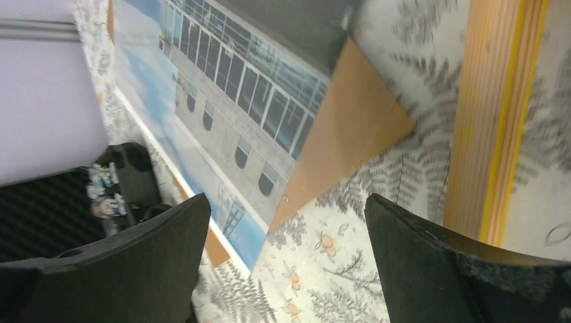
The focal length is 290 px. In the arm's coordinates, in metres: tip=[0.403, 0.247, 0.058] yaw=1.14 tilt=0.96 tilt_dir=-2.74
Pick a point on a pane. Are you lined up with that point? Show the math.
Pane: pixel (278, 102)
Spot straight below the gripper: (344, 178)
Gap right in the image ≈ -0.059 m
Gap up in the image ≈ 0.044 m
Image right, in the arm's axes = (cos(yaw), sin(yaw)) = (cos(1.14), sin(1.14)) = (0.418, 0.909)
Image up, in the arm's axes = (-sin(yaw), cos(yaw)) = (-0.909, 0.418)
Move = gap right × image right + gap up × image up = -0.059 × (0.418, 0.909) + 0.044 × (-0.909, 0.418) = (-0.065, -0.035) m
Goal = tip + move = (0.403, 0.247) + (-0.065, -0.035) = (0.338, 0.212) m
Distance to move = √((-0.065)² + (-0.035)²) = 0.074 m
Lined up (within 0.02 m)? 0.074 ≥ 0.02, so no
